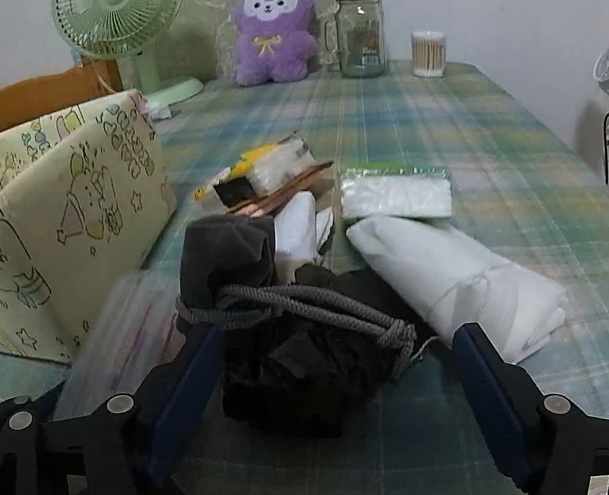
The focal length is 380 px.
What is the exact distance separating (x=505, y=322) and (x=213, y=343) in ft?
0.31

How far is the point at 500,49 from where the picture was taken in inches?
22.45

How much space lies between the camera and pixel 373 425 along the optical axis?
0.13 meters

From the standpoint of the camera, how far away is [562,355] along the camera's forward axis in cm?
13.4

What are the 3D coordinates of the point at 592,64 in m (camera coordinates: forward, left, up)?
(0.537, -0.590, 0.378)

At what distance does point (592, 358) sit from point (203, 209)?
24.8 cm

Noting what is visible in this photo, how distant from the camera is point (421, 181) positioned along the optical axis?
16.3 cm

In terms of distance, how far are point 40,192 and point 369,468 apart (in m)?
0.17

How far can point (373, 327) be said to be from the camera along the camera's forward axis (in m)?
0.12

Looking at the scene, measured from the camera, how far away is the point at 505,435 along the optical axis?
0.222ft

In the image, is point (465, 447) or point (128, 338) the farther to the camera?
point (128, 338)

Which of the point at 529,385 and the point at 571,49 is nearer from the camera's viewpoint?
the point at 529,385

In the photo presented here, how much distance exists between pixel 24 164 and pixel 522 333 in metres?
0.36

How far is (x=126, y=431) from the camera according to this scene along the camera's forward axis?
0.221ft

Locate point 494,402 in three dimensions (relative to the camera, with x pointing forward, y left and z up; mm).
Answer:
(75, -44, -38)

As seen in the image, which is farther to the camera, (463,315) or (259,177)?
(259,177)

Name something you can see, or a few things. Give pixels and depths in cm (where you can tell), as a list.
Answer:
- rolled white cloth [463,280]: 12.6 cm
- purple plush toy [274,24]: 52.3 cm
- green fan [116,0]: 40.8 cm
- glass jar [362,36]
- cotton-swab tub [428,54]: 50.2 cm
- wooden chair [17,103]

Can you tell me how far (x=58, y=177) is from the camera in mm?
146
